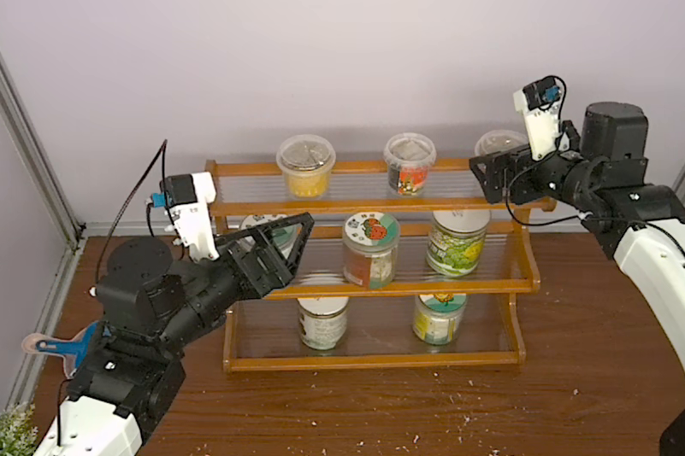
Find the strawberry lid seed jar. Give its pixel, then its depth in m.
(371, 237), 0.888 m
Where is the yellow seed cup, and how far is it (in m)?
(305, 160), 0.837 m
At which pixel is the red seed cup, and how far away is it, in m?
(409, 155), 0.841 m
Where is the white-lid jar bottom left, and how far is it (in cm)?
(322, 318), 96.8 cm
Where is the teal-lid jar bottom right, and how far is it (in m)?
(437, 319), 0.997 m
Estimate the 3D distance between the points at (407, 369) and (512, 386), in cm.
17.3
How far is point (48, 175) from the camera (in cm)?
115.1
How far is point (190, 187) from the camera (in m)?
0.628
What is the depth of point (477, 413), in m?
0.979
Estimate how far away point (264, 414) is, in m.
0.979
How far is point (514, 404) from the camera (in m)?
0.987
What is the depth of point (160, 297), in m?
0.541
